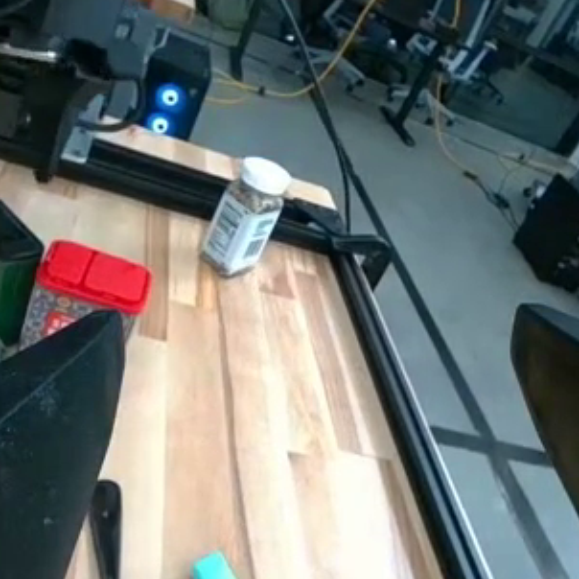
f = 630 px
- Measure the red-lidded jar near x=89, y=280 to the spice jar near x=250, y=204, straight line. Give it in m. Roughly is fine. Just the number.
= 0.21
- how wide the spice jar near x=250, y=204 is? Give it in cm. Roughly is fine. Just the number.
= 5
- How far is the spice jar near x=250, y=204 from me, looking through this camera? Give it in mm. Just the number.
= 550
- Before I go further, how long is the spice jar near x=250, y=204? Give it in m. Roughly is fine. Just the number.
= 0.11
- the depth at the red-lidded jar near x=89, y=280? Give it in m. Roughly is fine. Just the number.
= 0.37
